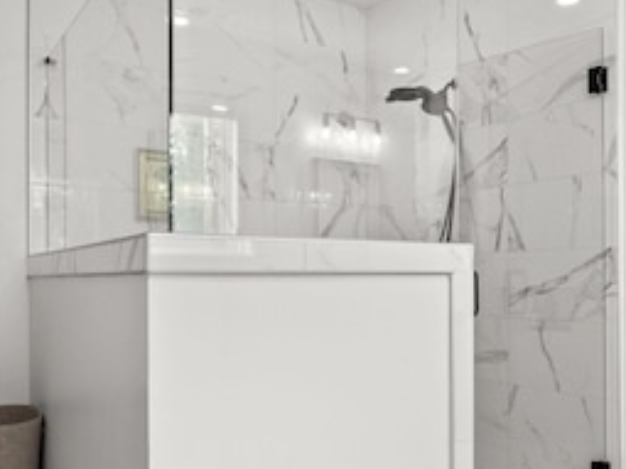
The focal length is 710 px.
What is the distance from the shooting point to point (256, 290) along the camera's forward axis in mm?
1634

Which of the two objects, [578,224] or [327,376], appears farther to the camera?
[578,224]

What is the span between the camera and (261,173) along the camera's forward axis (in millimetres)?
1928

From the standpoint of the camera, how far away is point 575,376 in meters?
2.50

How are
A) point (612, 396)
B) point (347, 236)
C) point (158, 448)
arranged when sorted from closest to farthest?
point (158, 448) → point (347, 236) → point (612, 396)

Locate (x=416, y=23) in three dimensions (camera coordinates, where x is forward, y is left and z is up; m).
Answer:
(2.22, -0.33, 0.64)

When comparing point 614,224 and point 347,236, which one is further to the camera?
point 614,224

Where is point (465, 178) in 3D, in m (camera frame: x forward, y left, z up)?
(3.04, -0.67, 0.24)

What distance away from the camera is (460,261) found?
6.36ft

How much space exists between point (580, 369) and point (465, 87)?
3.90 feet

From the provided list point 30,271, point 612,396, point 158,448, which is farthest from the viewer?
point 30,271

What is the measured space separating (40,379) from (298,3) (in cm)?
163

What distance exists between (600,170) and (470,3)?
3.53 feet

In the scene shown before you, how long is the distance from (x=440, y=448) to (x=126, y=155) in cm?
118

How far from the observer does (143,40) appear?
1.93 meters

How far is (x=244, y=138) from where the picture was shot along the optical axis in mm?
1922

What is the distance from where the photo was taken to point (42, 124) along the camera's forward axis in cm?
296

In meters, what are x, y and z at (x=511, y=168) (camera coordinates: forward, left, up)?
(2.84, -0.82, 0.27)

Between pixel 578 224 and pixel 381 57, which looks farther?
pixel 578 224

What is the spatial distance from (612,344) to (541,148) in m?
0.82

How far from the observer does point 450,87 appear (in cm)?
240

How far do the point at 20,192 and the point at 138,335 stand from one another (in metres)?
1.63

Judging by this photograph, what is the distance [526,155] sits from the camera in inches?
109
